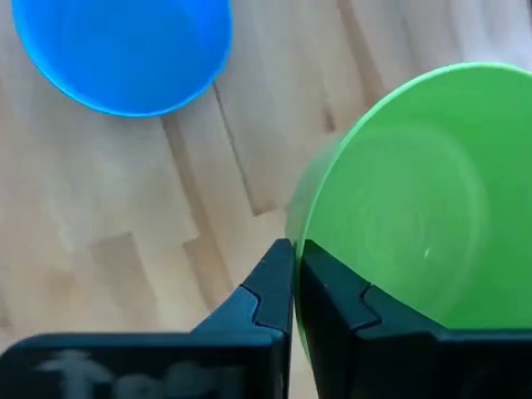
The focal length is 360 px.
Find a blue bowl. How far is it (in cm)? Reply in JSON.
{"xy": [130, 54], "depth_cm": 24.9}
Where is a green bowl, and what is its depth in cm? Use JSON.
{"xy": [454, 200], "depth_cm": 15.7}
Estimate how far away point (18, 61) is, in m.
0.231
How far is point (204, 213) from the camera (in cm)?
26.6
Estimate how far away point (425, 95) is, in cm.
12.5
